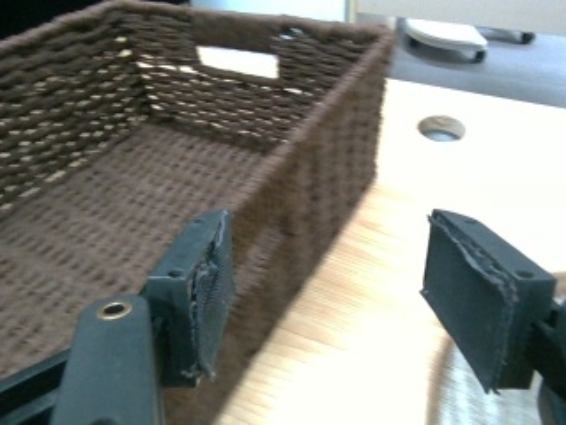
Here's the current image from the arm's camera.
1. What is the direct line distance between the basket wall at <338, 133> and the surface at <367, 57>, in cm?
around 5.3cm
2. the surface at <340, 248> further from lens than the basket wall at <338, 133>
yes
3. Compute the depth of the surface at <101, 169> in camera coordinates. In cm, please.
around 35.5cm
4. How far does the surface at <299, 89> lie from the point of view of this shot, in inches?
around 12.2in
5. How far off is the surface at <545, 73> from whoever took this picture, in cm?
around 161.5cm
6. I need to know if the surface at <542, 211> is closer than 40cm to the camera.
yes
